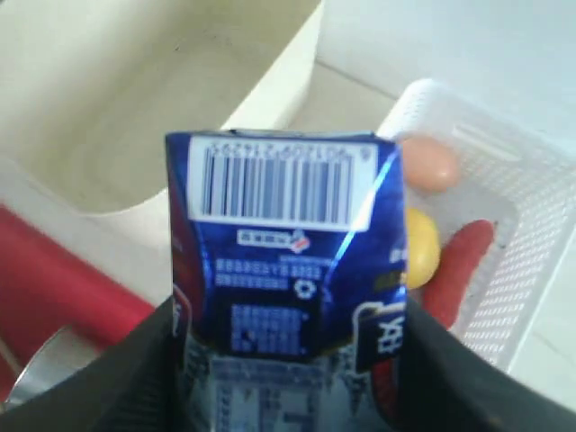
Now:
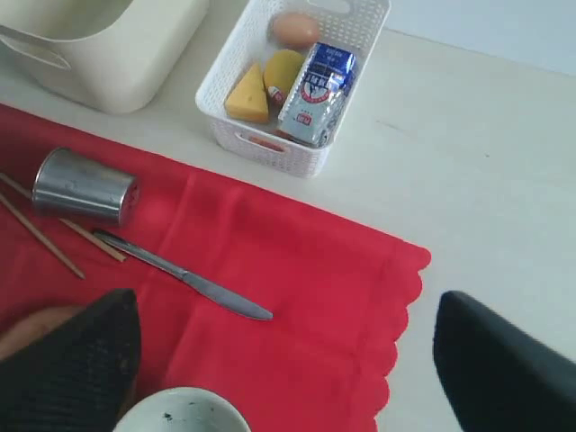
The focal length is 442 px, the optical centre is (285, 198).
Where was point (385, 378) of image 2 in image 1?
out of view
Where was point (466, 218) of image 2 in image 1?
out of view
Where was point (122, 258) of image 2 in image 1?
out of view
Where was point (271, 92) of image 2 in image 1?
hidden
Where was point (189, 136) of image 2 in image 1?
hidden
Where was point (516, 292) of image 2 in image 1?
out of view
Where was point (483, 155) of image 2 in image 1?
out of view
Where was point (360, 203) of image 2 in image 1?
out of view
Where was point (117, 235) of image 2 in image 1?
out of view
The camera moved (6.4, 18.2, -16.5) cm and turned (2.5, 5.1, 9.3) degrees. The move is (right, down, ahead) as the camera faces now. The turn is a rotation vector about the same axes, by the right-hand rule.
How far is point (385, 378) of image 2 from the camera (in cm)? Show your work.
Same point in image 1: out of view, so can't triangulate
Depth ~ 42.5 cm
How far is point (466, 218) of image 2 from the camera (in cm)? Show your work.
Same point in image 1: out of view, so can't triangulate
Depth ~ 48.6 cm
